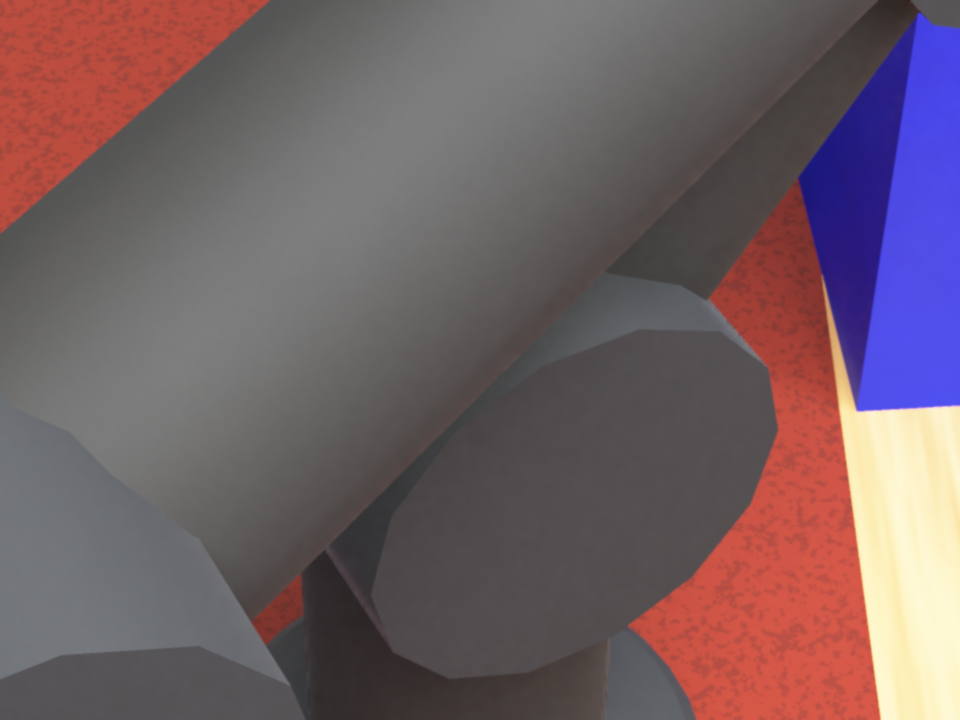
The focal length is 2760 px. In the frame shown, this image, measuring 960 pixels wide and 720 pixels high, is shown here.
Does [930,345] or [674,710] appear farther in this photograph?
[930,345]

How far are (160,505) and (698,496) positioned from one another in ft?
0.638

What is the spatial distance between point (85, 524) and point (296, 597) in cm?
38.8

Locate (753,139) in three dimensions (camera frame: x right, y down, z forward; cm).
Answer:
(5.3, -4.3, 53.5)

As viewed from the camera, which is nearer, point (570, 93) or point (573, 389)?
point (570, 93)

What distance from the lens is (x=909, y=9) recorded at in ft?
1.758

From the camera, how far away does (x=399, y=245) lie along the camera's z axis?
0.427 meters

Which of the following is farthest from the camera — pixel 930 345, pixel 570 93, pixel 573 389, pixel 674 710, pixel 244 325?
pixel 930 345

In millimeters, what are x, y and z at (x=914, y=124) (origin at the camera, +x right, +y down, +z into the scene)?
(117, -64, 743)

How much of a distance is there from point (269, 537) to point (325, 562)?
7.37 inches

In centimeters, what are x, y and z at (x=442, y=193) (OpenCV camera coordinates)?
(-0.6, -2.6, 43.1)

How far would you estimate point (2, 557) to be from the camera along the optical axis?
0.373 meters

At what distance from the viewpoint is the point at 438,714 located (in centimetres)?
62.2

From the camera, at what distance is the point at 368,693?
626mm

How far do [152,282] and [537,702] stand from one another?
0.241m

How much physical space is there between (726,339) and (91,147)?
15.96 inches

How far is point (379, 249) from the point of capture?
0.425 metres

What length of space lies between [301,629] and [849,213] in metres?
0.217

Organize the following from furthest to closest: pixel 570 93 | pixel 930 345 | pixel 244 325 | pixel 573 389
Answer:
pixel 930 345, pixel 573 389, pixel 570 93, pixel 244 325

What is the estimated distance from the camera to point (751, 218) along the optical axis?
0.553 metres

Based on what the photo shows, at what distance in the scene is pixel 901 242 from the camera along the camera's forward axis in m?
0.775

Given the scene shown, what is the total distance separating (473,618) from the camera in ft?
1.854
